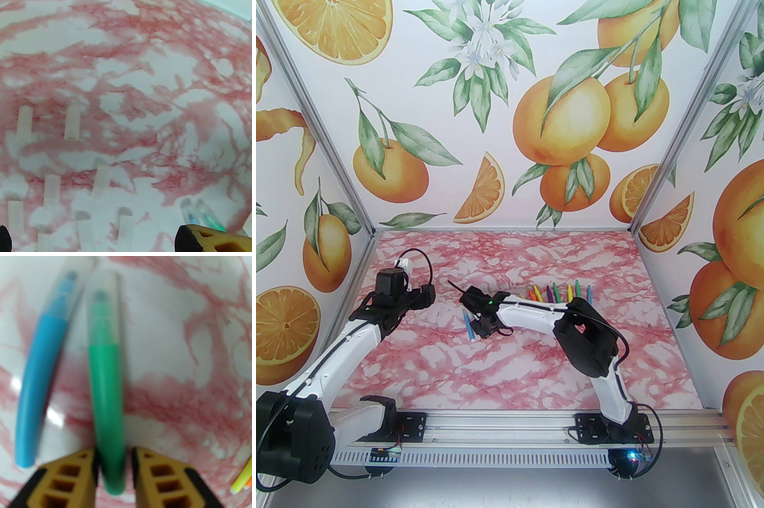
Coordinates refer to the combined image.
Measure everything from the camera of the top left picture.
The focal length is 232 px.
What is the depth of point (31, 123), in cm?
24.3
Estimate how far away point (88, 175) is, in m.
0.234
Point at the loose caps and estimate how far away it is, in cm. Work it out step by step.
Location: (72, 122)
Opposite edges: (71, 139), (74, 104)
Size in the image = √((74 - 71)² + (139 - 104)²) = 35 px
Physical size ≈ 3.9 cm
Distance from the camera = focal length · physical size / size in the image = 232 · 3.9 / 35 = 25.9 cm
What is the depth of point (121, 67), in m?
0.287
